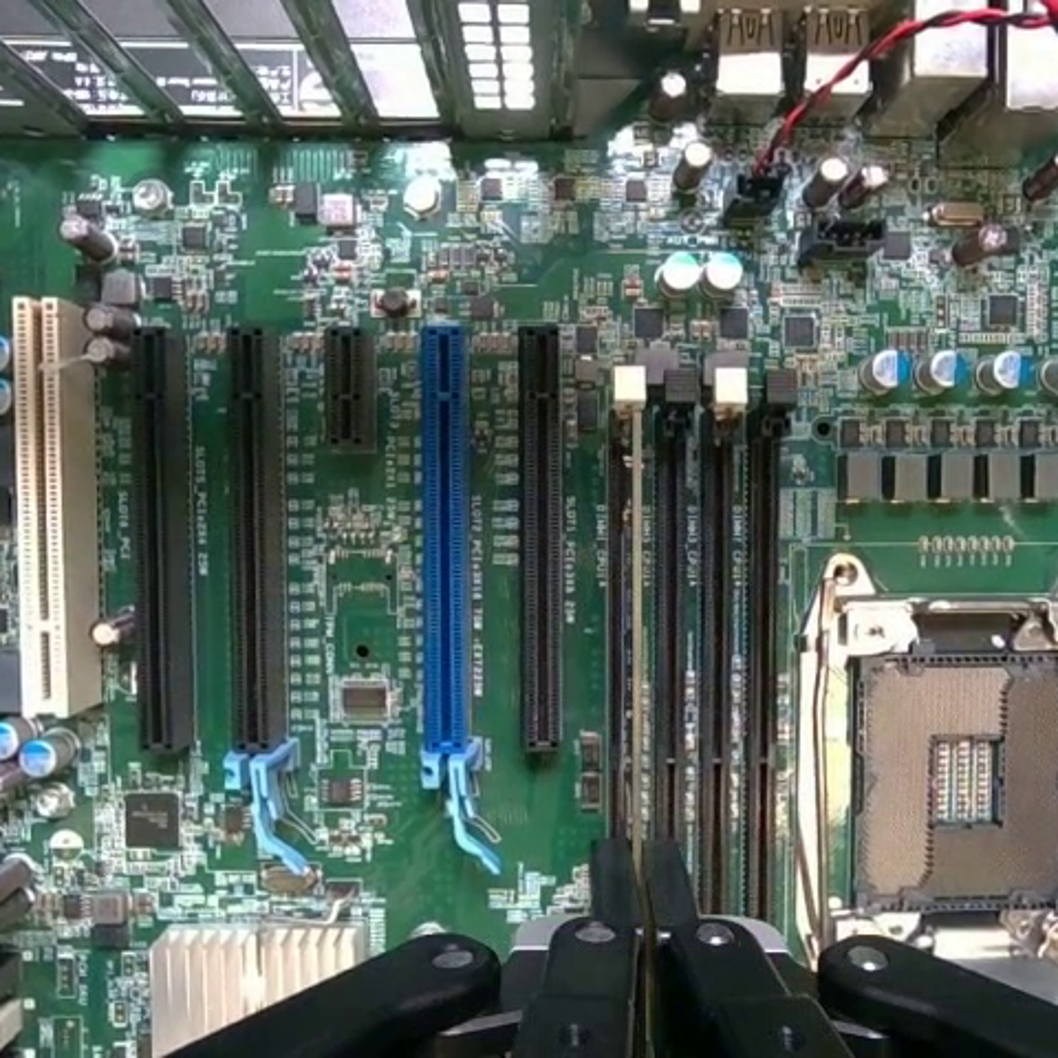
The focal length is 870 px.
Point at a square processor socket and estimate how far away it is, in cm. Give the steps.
Location: (962, 732)
Edge pixels: (969, 655), (969, 909)
Size in the image = 909 − 655 = 254 px
Physical size ≈ 5.8 cm
Depth = focal length × physical size / size in the image = 870 × 5.8 / 254 = 19.9 cm
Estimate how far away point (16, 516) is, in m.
0.188
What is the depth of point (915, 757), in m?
0.196
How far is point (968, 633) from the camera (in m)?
0.196
